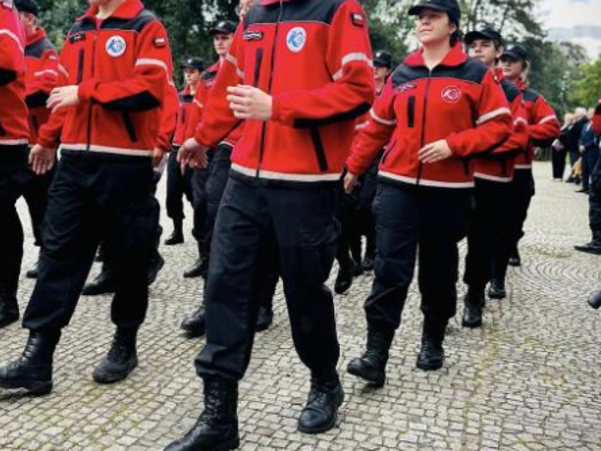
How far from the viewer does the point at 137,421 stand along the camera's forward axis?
126 inches

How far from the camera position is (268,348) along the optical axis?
14.5ft

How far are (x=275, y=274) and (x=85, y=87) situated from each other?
138 centimetres

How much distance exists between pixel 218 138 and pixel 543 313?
360 cm

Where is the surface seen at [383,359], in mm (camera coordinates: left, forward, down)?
(-466, 3914, 760)

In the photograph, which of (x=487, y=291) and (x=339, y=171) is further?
(x=487, y=291)

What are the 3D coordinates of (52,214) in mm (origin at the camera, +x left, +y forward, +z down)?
(1343, 3414, -56)

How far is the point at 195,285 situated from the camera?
5.89 metres

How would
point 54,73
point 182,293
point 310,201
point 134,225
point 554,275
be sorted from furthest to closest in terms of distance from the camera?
point 554,275 > point 182,293 > point 54,73 > point 134,225 > point 310,201

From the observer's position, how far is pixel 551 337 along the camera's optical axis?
5053 mm

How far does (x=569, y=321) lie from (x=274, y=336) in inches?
95.9

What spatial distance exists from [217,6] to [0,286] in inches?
1041

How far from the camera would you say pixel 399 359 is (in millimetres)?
4387

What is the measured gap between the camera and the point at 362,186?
654 centimetres

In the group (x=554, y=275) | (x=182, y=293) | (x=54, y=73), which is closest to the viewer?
(x=54, y=73)

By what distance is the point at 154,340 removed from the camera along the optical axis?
4.38 meters

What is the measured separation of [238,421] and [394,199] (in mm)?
1600

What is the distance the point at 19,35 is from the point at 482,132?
116 inches

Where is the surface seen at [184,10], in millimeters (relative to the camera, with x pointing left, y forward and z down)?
(5139, 27967, -9598)

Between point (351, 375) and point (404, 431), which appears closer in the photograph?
point (404, 431)

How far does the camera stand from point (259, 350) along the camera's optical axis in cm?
439

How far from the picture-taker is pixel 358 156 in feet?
14.1

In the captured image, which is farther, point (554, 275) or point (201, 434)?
point (554, 275)
